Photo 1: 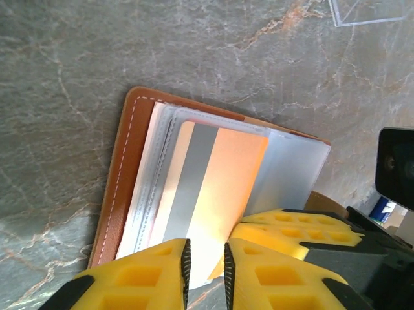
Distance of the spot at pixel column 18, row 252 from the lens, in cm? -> 8.7 centimeters, roughly.
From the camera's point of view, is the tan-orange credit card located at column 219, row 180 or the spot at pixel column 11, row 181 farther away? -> I think the tan-orange credit card located at column 219, row 180.
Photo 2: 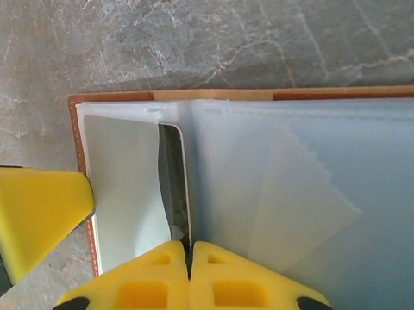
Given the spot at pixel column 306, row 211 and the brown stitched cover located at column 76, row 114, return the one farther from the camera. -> The brown stitched cover located at column 76, row 114, it's more distant.
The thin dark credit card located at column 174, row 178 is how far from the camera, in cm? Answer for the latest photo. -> 9.4 centimeters.
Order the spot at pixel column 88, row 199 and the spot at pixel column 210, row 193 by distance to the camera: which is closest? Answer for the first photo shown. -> Looks like the spot at pixel column 88, row 199.
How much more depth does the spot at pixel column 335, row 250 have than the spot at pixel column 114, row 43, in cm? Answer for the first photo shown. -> About 3.4 centimeters.
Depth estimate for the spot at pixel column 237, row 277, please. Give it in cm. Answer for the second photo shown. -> The spot at pixel column 237, row 277 sits about 7.3 centimeters away.
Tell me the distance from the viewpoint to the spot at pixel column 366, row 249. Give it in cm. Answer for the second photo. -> It's roughly 6.5 centimeters from the lens.
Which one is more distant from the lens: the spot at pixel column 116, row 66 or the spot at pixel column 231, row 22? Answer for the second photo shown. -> The spot at pixel column 116, row 66 is deeper.
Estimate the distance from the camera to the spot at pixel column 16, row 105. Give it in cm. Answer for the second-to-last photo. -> Somewhere near 7.1 centimeters.
